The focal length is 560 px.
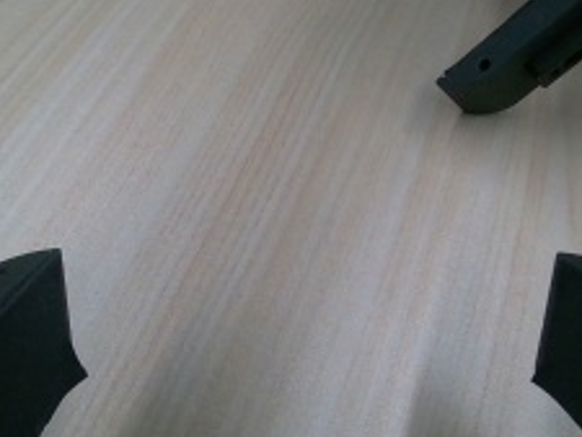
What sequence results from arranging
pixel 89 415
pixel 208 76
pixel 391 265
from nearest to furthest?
pixel 89 415, pixel 391 265, pixel 208 76

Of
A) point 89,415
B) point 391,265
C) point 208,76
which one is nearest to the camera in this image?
point 89,415

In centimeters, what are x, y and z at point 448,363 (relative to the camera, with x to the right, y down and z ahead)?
(3.4, 3.2, 12.4)

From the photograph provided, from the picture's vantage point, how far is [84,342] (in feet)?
0.389

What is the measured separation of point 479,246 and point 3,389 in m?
0.111

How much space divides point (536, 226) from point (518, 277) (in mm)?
17

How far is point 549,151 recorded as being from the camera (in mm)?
160

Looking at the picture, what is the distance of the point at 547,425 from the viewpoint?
11.8 cm

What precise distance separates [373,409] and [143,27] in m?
0.130

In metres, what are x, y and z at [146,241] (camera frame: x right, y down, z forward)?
(-0.035, 0.006, 0.133)

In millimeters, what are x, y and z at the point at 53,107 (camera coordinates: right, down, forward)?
(-66, -31, 154)

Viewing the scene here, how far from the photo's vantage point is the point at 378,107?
0.164 meters

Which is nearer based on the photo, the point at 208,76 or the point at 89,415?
the point at 89,415

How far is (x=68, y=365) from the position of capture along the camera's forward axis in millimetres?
101

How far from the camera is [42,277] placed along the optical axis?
8.3 cm

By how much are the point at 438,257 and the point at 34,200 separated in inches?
3.96

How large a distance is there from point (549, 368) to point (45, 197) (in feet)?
0.384

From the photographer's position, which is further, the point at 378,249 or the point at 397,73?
the point at 397,73

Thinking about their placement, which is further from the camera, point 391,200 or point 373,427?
point 391,200

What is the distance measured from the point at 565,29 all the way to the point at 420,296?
0.234ft

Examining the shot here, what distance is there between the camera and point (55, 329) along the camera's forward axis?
87 mm

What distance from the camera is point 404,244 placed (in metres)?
0.139

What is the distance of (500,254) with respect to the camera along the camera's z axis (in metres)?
0.140
